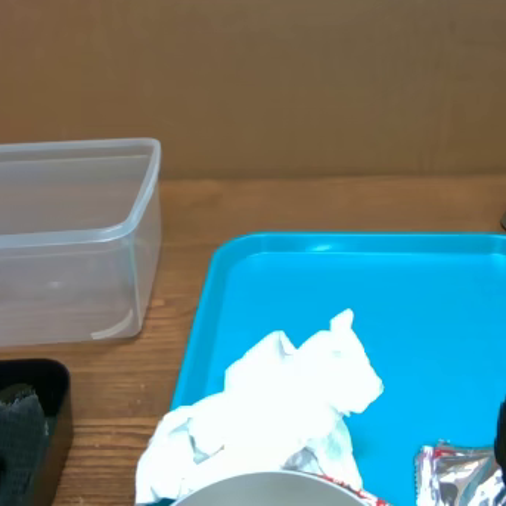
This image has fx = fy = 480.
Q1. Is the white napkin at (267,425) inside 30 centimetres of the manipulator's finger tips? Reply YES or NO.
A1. YES

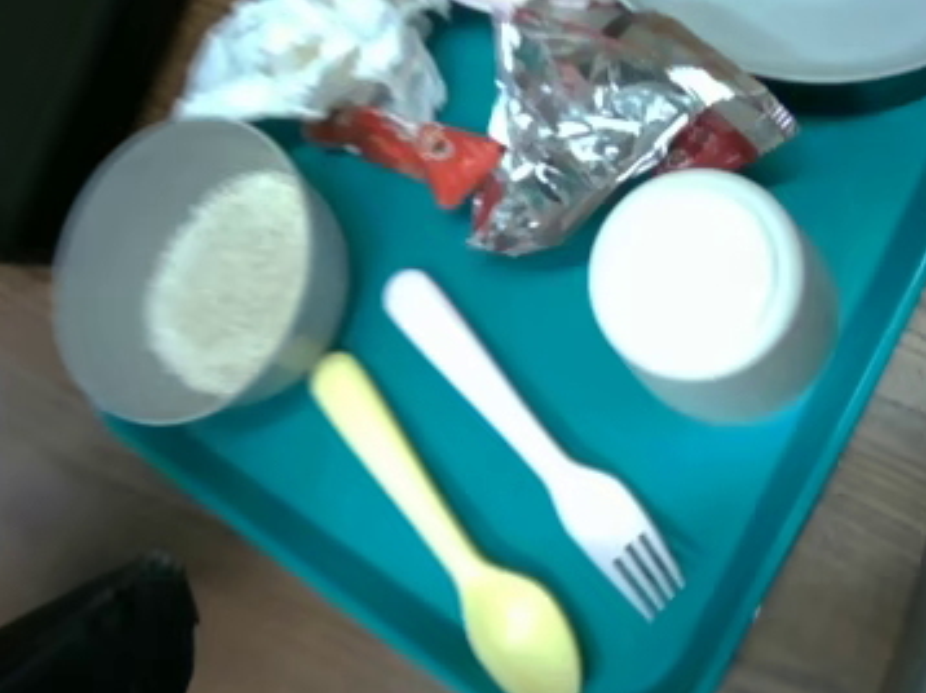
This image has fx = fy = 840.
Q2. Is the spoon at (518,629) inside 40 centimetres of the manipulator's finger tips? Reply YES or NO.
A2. YES

